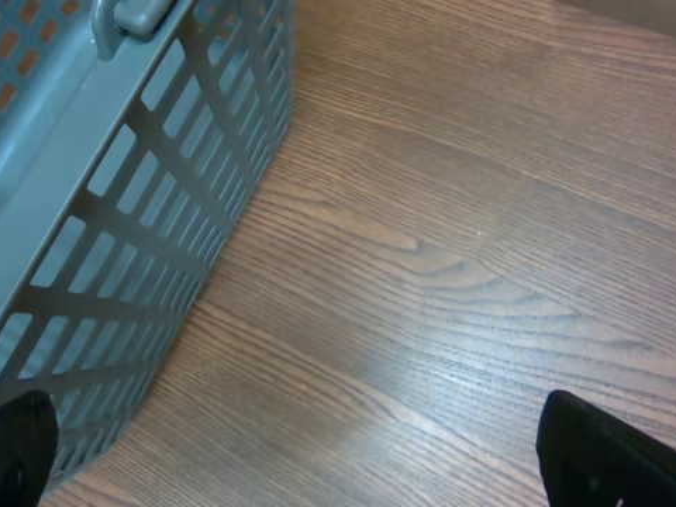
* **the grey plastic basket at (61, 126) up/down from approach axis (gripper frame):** 5 centimeters up.
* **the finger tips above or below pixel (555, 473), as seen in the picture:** Above.
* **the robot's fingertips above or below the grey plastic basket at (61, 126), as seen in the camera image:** Below.
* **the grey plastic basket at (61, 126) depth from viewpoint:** 13 centimeters.
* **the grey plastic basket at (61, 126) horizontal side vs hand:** Left.
